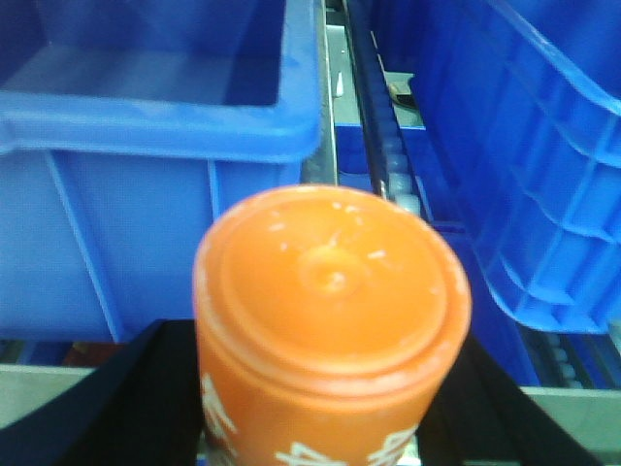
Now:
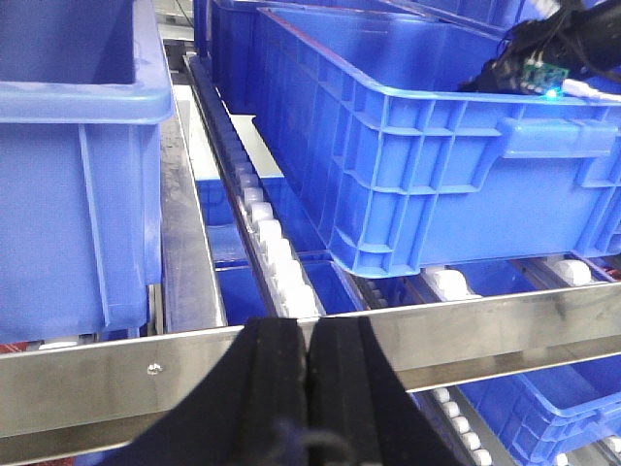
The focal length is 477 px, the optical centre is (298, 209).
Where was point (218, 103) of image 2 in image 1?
[373, 56]
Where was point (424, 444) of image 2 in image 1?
on the gripper
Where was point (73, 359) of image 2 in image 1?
hidden
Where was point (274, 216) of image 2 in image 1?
[420, 215]
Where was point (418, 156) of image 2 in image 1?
out of view
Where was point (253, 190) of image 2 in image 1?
[400, 178]
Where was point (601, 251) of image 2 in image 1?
out of view
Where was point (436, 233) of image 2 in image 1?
out of view
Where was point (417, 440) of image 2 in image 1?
on the gripper
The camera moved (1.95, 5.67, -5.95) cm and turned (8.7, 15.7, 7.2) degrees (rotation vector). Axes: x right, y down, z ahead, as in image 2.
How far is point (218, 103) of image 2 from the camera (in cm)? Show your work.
Same point in image 1: (373, 56)
Lens distortion: small
Corrected for the turn = (373, 56) rotated by (-8.7, -15.7, -7.2) degrees = (227, 133)
Disparity in y = 133 − 103 = 30 px
Pixels from centre = 133 − 209 = -76 px
Depth = (focal length × move down − pixels from centre × move ahead) ÷ disparity = (477 × 5.67 − (-76) × (-5.95)) ÷ 30 = (2704.59 − 452.2) ÷ 30 = 2252.39 ÷ 30 = 75.1 cm
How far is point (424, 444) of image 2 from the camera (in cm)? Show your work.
Same point in image 1: it moves with the camera, so can't triangulate
Depth ≈ 7.2 cm
